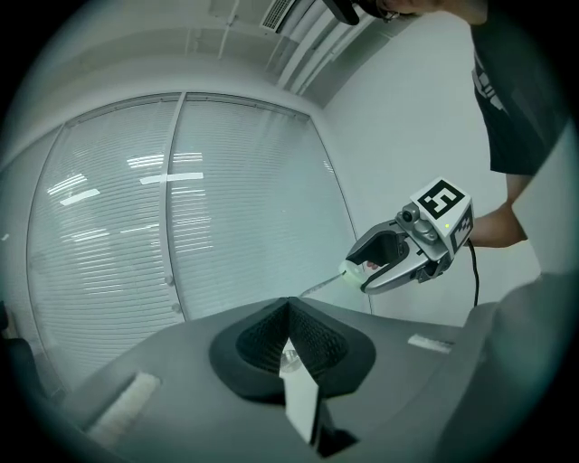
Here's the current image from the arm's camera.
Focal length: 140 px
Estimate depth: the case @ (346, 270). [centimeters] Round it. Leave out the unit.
19
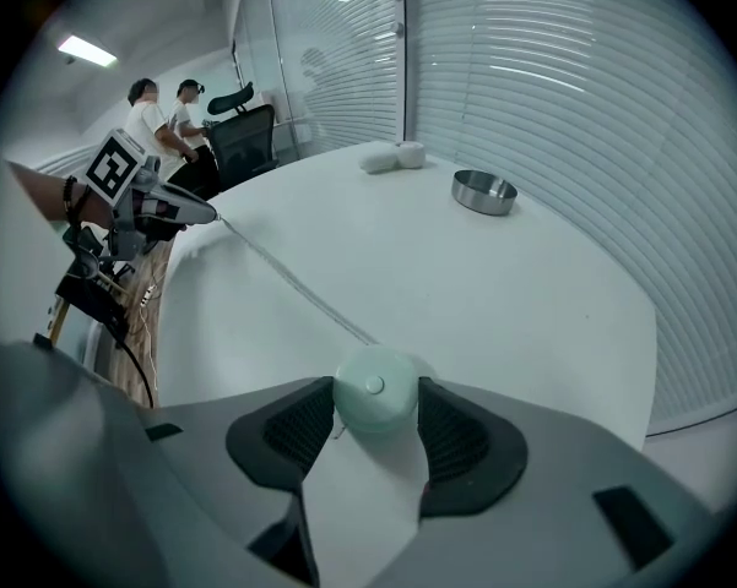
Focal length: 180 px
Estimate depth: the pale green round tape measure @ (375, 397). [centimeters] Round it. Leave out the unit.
10
